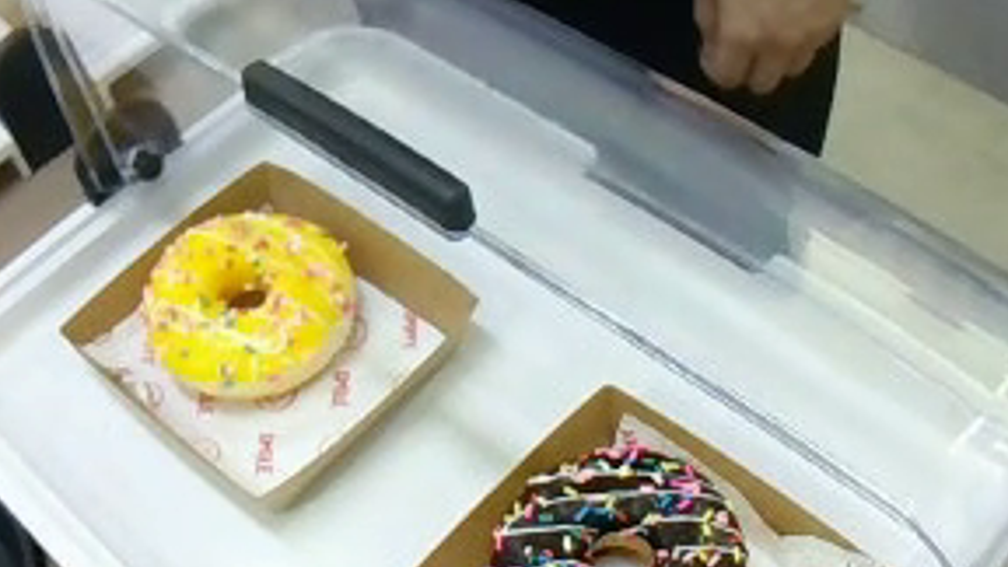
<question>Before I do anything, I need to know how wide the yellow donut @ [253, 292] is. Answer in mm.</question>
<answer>95 mm</answer>
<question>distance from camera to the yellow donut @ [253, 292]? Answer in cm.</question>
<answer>55.9 cm</answer>
